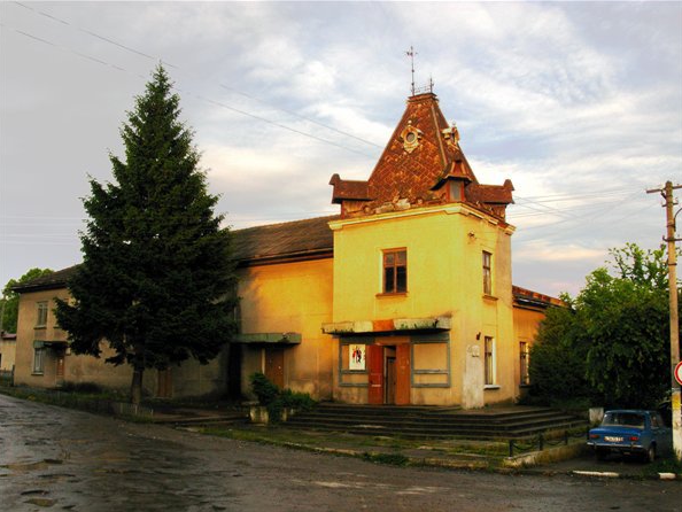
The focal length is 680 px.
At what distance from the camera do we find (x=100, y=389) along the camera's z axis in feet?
118

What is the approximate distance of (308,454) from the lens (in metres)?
19.1

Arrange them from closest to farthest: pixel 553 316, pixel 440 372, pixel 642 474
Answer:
pixel 642 474 → pixel 440 372 → pixel 553 316

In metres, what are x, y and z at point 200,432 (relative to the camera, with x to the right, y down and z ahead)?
(-4.77, 5.97, 22.95)

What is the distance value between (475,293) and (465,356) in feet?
8.80

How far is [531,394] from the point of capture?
100ft

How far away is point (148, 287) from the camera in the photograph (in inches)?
979

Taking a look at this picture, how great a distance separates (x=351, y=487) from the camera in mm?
13648

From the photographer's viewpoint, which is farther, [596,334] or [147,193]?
[147,193]

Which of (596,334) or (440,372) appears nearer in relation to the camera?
(596,334)

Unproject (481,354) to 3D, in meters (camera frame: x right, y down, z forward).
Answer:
(5.45, 3.81, 26.23)

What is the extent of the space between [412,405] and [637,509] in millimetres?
13387

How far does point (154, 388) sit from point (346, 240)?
13.1m

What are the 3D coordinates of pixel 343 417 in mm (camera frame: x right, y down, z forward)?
(106, 5930, 24880)

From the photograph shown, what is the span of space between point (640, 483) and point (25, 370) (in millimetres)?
36791

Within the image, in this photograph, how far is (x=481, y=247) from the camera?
89.0 feet

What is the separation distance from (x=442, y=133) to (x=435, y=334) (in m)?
8.52

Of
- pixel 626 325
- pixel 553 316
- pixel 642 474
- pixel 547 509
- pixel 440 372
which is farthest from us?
pixel 553 316

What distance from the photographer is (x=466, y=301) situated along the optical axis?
2555 cm

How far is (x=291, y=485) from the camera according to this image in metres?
13.6

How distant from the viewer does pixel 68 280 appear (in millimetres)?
26407

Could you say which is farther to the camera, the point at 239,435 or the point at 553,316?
the point at 553,316

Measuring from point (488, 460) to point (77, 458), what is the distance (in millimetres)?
10020
